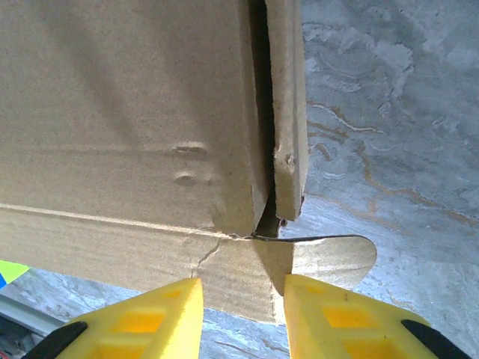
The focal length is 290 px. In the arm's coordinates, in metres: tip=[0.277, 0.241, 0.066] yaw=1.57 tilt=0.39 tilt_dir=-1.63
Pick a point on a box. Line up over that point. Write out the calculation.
Box: at (112, 112)
Spot straight below the gripper: (251, 276)
Offset right in the picture ≈ -0.050 m
Offset up in the picture ≈ 0.052 m
Picture right, in the arm's axes = (cos(yaw), sin(yaw)) = (cos(1.57), sin(1.57)) = (0.001, 1.000)
Picture up, in the arm's axes = (-sin(yaw), cos(yaw)) = (-1.000, 0.001)
Move = offset right · picture right + offset up · picture up = -0.050 · (0.001, 1.000) + 0.052 · (-1.000, 0.001) = (-0.052, -0.050) m
Target = tip + move = (0.277, 0.241) + (-0.052, -0.050) = (0.225, 0.191) m
Length of the move = √((-0.052)² + (-0.050)²) = 0.072 m
Lined up before moving (within 0.02 m)? 0.072 ≥ 0.02, so no
